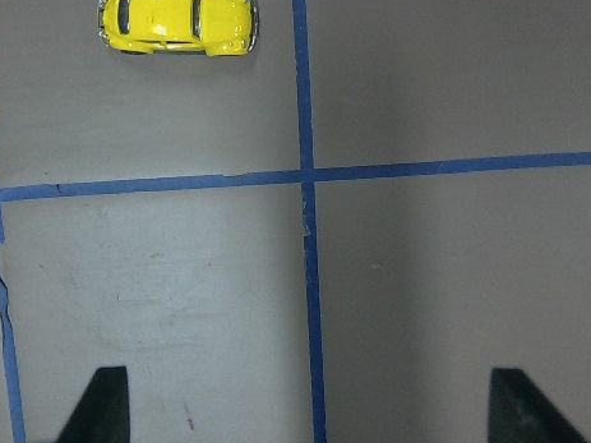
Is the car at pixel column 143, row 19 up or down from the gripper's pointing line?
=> up
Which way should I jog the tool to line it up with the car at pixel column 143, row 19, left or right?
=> left
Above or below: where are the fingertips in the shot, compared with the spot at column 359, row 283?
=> below
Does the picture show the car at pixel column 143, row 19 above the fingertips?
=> yes
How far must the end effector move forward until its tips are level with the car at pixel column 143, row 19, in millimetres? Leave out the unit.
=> 268
